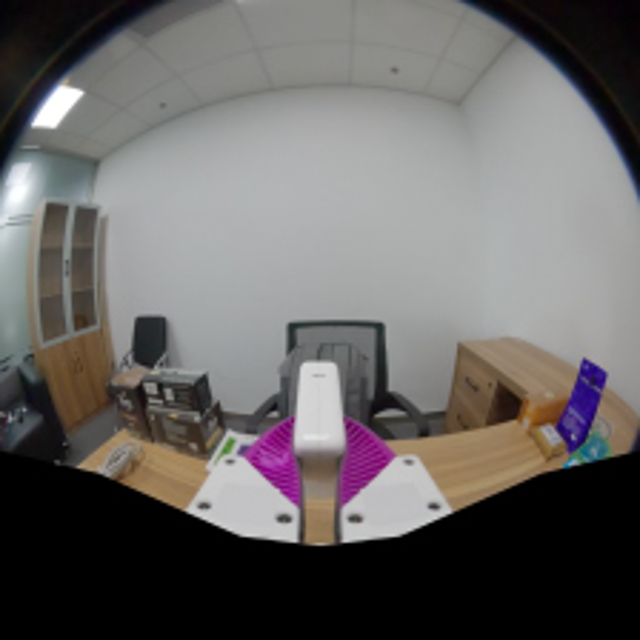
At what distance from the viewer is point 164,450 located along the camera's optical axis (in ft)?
1.294

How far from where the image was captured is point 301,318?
5.089ft

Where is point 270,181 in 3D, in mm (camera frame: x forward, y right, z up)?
(1403, -321, 878)

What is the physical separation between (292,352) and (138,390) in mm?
604

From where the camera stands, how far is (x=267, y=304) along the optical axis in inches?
60.79

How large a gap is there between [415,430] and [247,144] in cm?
230.4

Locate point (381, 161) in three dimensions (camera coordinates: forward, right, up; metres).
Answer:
(1.346, 0.394, 1.017)

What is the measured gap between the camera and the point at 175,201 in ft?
4.724

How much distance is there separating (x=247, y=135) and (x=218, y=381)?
69.82 inches

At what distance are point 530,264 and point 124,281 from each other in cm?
285.6

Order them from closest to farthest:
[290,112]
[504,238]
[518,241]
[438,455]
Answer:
[438,455] → [518,241] → [504,238] → [290,112]

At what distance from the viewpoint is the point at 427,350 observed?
5.099ft

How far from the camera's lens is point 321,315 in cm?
154.2

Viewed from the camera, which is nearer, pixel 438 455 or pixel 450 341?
pixel 438 455

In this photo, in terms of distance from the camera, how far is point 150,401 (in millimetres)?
382

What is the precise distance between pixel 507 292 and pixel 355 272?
1.007 m

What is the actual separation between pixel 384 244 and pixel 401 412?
1.160 meters

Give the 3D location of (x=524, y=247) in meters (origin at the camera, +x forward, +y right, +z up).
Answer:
(1.020, 1.174, 0.414)

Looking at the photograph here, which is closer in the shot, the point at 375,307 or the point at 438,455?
the point at 438,455

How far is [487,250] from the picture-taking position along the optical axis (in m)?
1.415

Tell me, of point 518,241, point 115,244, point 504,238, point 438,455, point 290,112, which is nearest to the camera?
point 438,455

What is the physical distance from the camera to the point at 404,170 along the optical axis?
1.349 meters

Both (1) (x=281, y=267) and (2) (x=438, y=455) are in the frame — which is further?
(1) (x=281, y=267)
